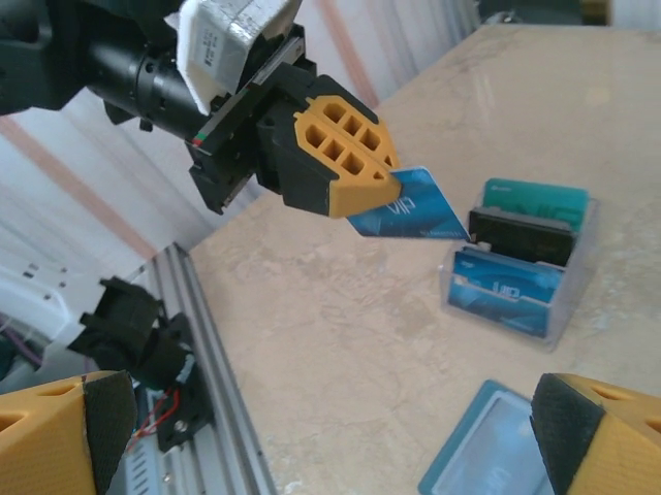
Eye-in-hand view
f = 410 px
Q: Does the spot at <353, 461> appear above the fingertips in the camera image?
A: no
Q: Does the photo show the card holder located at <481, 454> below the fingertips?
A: yes
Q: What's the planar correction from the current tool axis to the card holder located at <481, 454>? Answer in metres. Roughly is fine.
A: right 0.11, down 0.20
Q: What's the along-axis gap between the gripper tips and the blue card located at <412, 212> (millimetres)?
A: 140
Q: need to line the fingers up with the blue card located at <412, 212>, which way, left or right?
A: right
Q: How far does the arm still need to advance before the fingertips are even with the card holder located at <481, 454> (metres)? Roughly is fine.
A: 0.13
